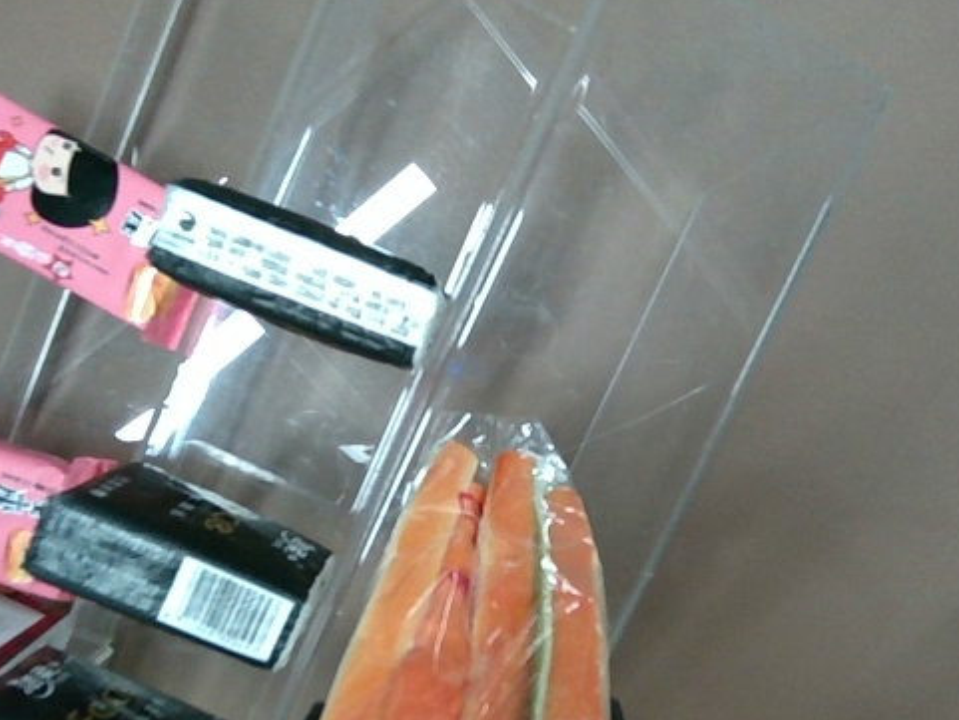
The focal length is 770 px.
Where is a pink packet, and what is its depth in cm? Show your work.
Location: (20, 186)
Edges: (16, 260), (82, 141)
Span in the image = √((82 - 16)² + (260 - 141)²) = 136 px
Real span ≈ 4.7 cm
Depth = focal length × real span / span in the image = 770 × 4.7 / 136 = 26.6 cm
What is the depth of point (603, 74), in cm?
33.0
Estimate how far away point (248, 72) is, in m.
0.32
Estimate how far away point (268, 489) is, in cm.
35.0
